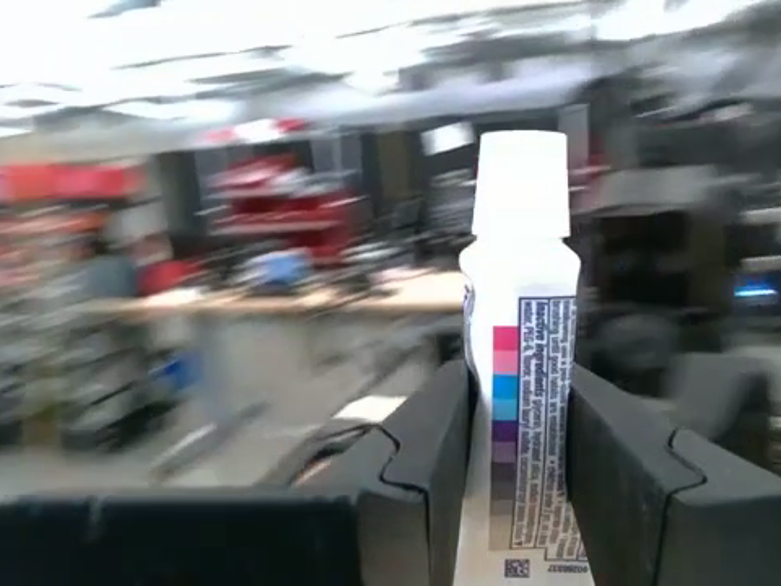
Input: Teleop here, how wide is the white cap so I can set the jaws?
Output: 15 mm.
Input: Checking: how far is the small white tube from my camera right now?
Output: 96 mm.
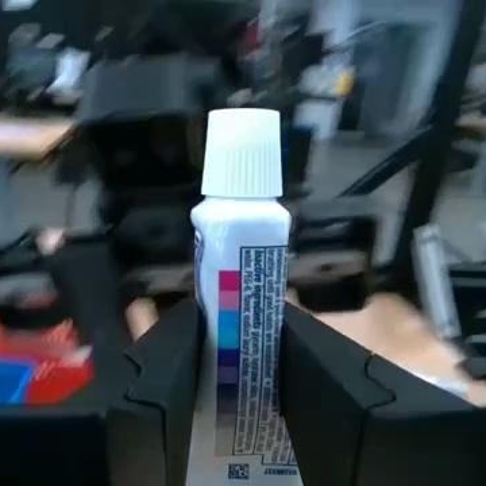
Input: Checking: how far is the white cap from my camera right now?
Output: 86 mm.
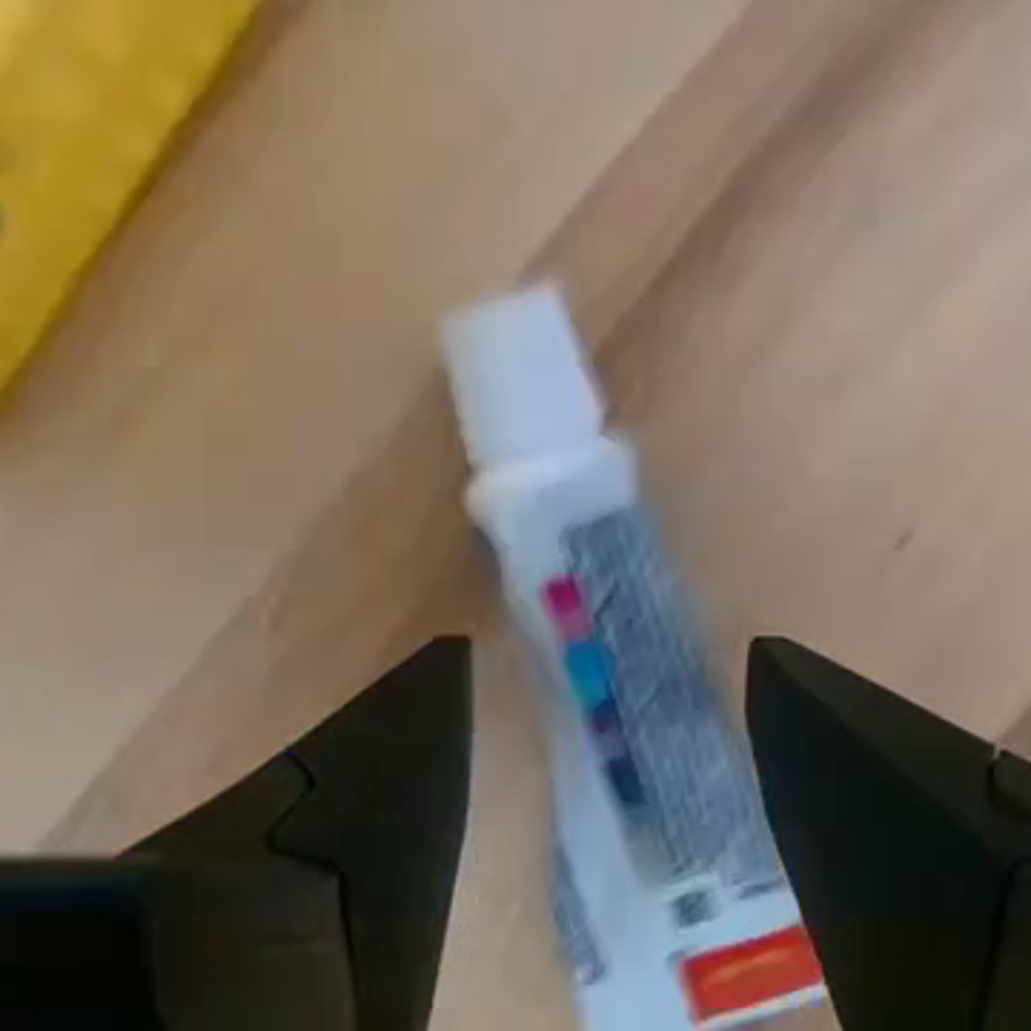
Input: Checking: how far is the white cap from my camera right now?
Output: 107 mm.
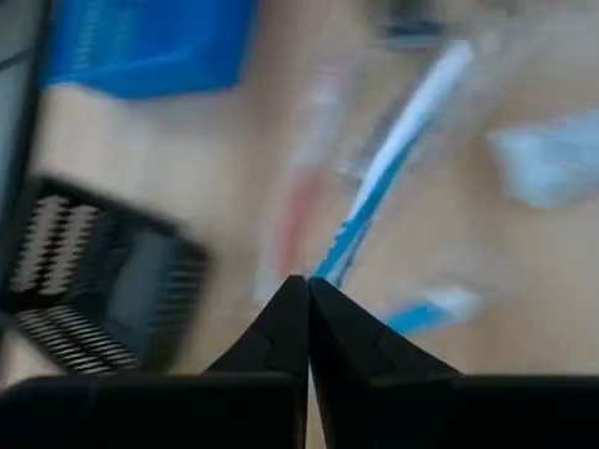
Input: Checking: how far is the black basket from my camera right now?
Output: 313 mm.
